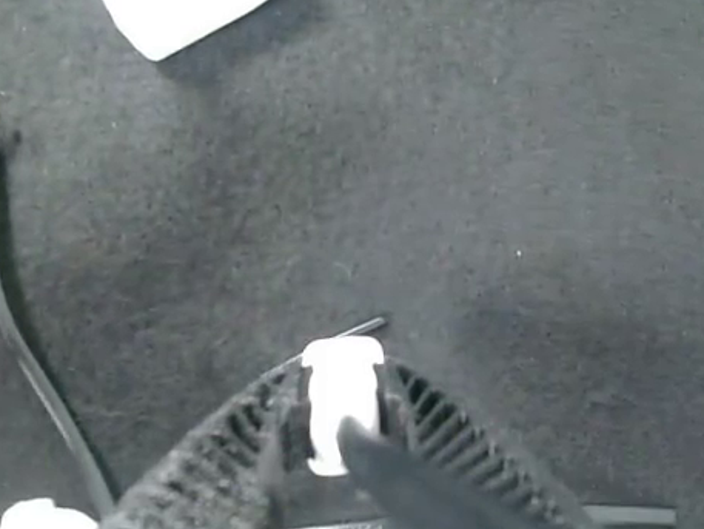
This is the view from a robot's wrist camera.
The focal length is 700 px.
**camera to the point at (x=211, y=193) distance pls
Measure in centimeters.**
19.4 cm

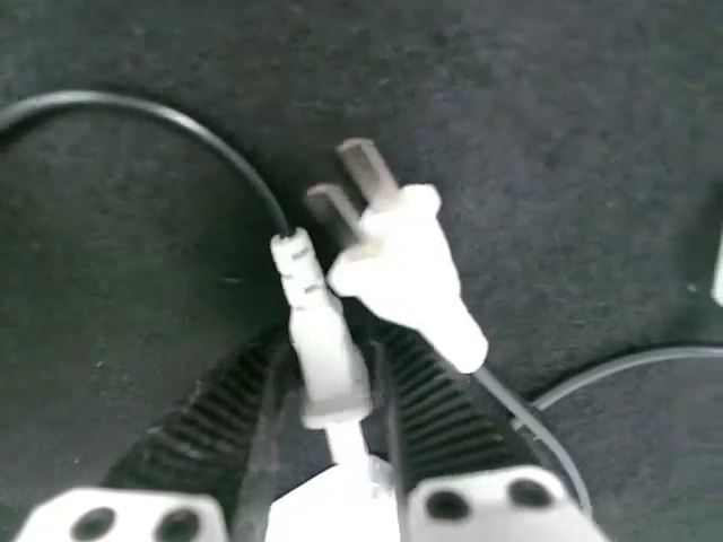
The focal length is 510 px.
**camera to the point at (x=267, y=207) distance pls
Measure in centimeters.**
11.2 cm

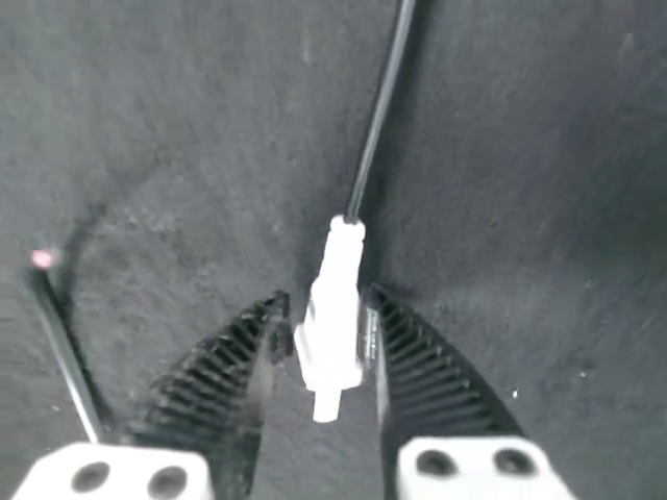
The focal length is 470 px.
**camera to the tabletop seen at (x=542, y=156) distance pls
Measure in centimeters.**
10.8 cm

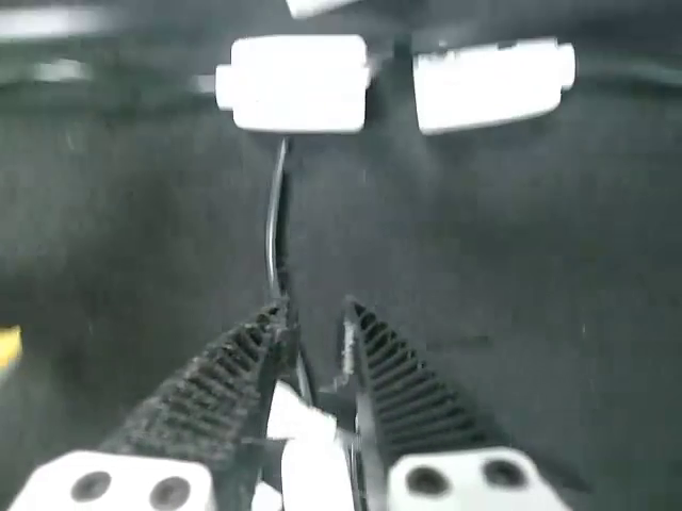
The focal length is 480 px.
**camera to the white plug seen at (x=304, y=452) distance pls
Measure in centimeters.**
21.0 cm

